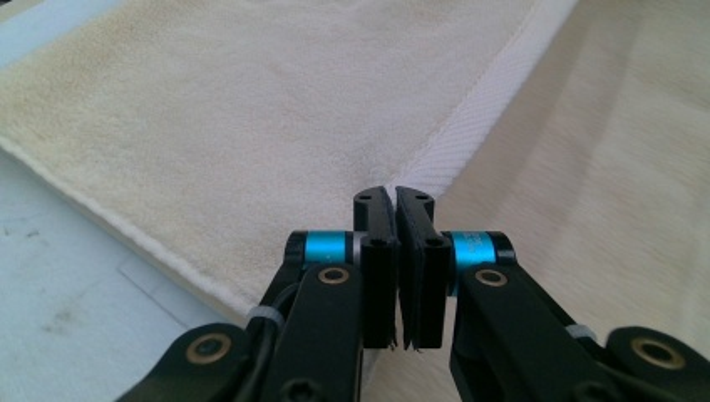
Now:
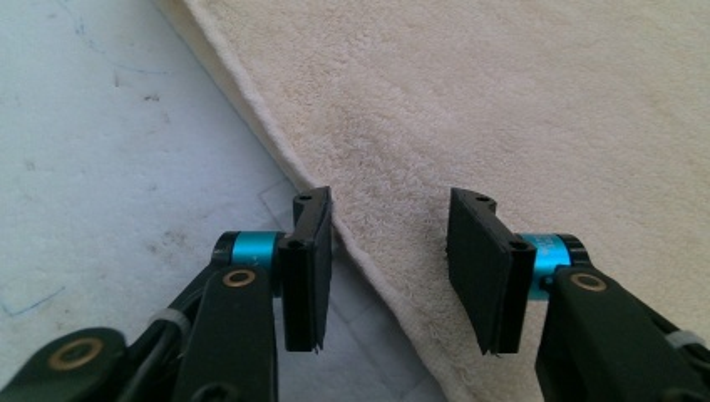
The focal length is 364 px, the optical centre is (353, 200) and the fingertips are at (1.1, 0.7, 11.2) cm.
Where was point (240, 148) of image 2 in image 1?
[100, 244]
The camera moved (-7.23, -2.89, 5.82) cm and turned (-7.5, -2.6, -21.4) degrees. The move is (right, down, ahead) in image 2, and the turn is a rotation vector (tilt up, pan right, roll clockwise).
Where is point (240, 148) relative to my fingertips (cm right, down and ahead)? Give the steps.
In image 1: (100, 244)
Lens distortion: small
Corrected for the turn = (100, 244) rotated by (7.5, 2.6, 21.4) degrees = (131, 106)
Shift in x = 131 - 240 = -109 px
Pixels from centre = 131 - 353 = -222 px
Depth = (focal length * move right - pixels from centre * move ahead) / shift = (364 * (-7.23) - (-222) * 5.82) / (-109) = (-2631.72 - (-1292.04)) / (-109) = -1339.68 / (-109) = 12.3 cm
Right of the camera = (x - centre x) * depth / focal length = (240 - 353) * 12.3 / 364 = -3.8 cm
Down from the camera = (y - centre y) * depth / focal length = (148 - 200) * 12.3 / 364 = -1.8 cm
Offset = (right, down, depth) - fingertips = (-3.8, -1.8, 12.3) - (1.1, 0.7, 11.2) = (-4.9, -2.5, 1.1) cm
Between the fingers? no
